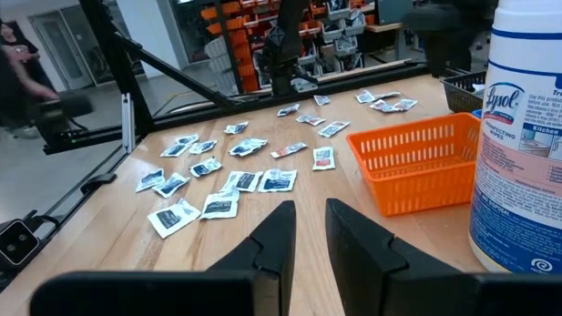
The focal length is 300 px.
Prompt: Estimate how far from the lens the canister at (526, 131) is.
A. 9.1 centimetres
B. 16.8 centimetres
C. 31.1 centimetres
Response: B

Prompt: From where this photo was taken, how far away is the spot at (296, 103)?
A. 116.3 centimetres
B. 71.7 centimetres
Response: B

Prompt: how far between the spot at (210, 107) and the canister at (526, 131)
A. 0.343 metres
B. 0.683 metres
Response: B

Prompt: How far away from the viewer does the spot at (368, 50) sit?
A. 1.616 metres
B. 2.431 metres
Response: B

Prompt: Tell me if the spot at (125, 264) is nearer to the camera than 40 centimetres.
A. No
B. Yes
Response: B

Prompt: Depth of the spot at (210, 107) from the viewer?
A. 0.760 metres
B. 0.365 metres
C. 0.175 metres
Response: A

